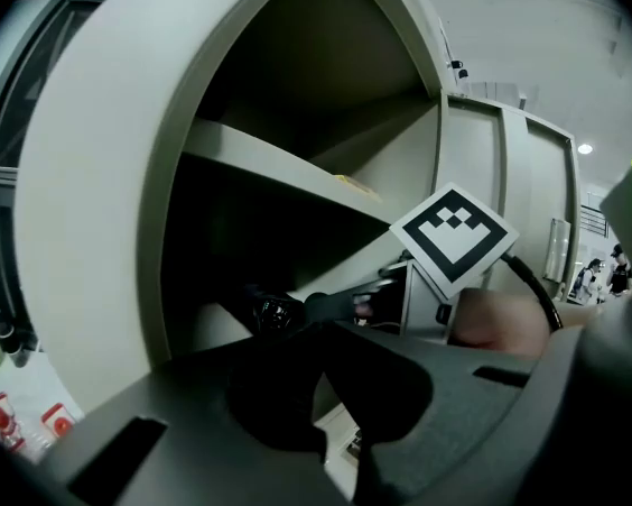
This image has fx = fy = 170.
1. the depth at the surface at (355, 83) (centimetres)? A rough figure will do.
The estimated depth of the surface at (355, 83) from the camera is 23 centimetres.
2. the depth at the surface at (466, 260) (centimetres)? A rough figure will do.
The estimated depth of the surface at (466, 260) from the camera is 8 centimetres.
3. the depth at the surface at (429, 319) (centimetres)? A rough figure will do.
The estimated depth of the surface at (429, 319) from the camera is 8 centimetres.
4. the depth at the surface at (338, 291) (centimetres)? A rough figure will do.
The estimated depth of the surface at (338, 291) from the camera is 32 centimetres.
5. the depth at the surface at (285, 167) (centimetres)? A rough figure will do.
The estimated depth of the surface at (285, 167) from the camera is 10 centimetres.
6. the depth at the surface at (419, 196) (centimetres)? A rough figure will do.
The estimated depth of the surface at (419, 196) from the camera is 22 centimetres.
